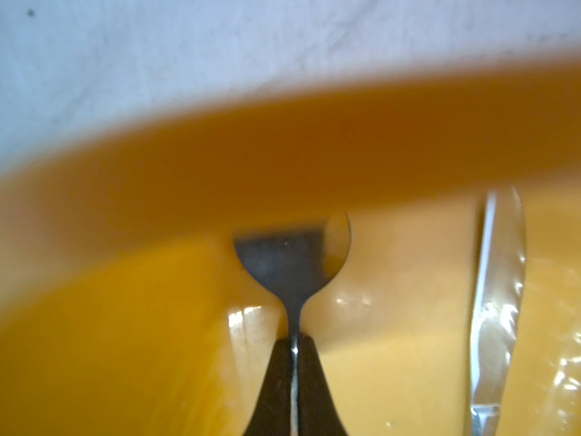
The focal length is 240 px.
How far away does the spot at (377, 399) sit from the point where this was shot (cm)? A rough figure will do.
About 10 centimeters.

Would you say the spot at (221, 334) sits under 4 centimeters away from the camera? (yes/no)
No.

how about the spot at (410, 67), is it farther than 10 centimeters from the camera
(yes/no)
No.

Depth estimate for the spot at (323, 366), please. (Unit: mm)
About 98 millimeters.

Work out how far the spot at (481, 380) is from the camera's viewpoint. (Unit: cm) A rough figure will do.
About 10 centimeters.

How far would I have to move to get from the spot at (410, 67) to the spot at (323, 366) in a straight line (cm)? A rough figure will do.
About 10 centimeters.

